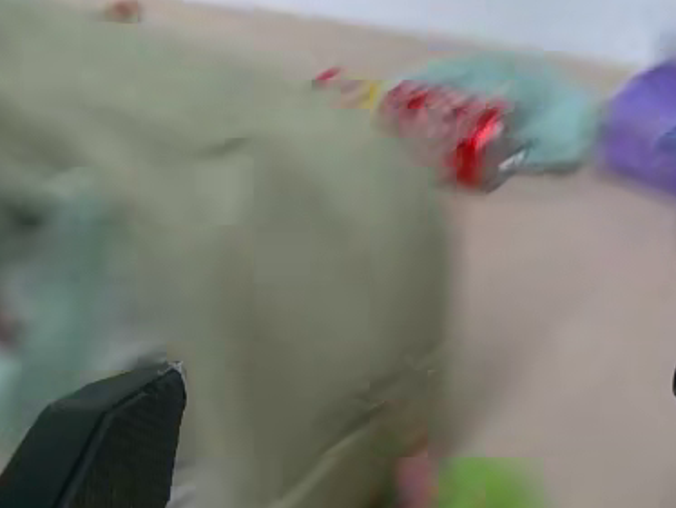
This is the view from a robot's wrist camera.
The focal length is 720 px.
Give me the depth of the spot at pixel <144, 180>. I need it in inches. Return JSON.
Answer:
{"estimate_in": 6.6}
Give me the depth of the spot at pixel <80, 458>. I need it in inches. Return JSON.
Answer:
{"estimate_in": 2.7}
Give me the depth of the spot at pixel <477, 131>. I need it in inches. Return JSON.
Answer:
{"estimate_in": 18.3}
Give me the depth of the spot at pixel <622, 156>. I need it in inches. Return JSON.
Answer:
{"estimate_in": 17.7}
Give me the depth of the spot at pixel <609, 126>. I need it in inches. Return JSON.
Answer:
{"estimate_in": 17.8}
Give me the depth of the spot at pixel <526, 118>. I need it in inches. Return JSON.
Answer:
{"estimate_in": 20.8}
